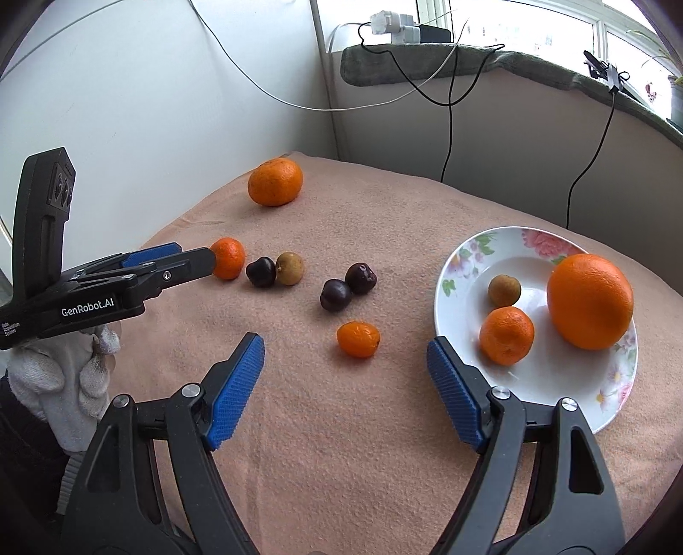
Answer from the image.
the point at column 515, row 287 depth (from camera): 0.162 m
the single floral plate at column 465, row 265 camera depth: 0.182 m
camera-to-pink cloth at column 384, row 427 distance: 0.134 m
